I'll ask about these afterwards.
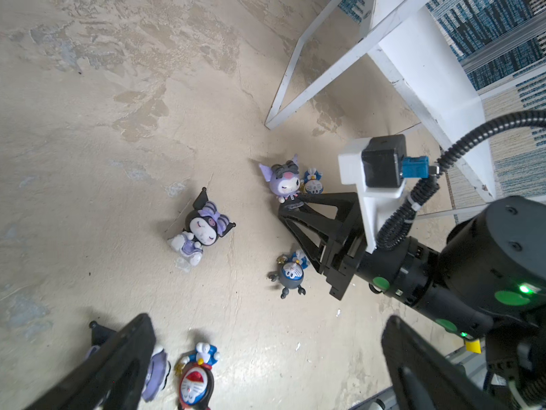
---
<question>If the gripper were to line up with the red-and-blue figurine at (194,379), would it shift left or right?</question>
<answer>Left</answer>
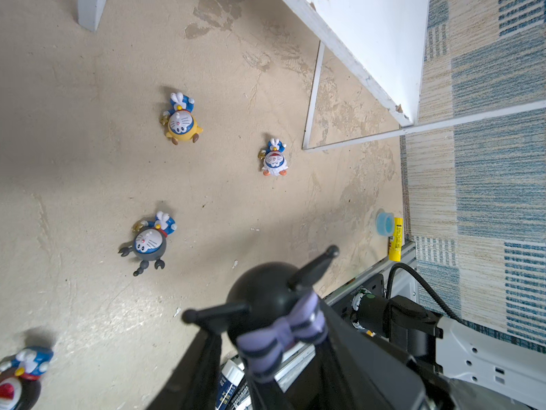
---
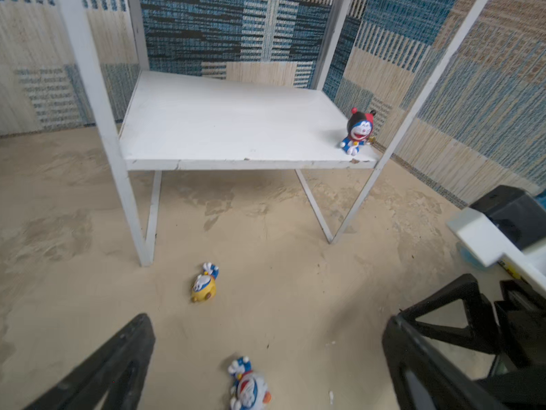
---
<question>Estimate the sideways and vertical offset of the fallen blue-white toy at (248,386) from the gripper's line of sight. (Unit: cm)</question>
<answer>2.2 centimetres left / 16.1 centimetres down</answer>
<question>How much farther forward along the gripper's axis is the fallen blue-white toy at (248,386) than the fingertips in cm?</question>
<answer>~5.9 centimetres</answer>
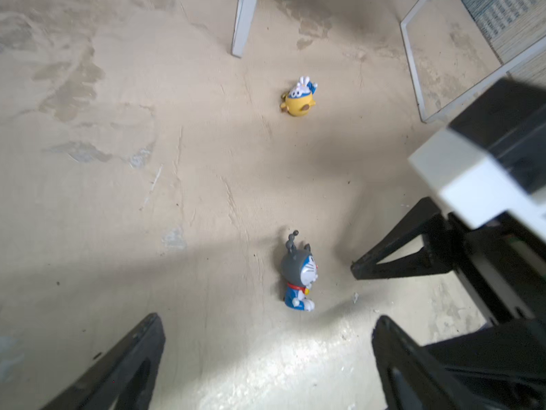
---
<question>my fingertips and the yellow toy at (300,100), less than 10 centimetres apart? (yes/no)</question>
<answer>No</answer>
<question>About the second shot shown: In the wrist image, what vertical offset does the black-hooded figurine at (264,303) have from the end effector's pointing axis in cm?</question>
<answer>2.1 centimetres up</answer>
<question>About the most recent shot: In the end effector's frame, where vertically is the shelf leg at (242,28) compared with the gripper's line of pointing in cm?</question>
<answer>12.6 centimetres up</answer>
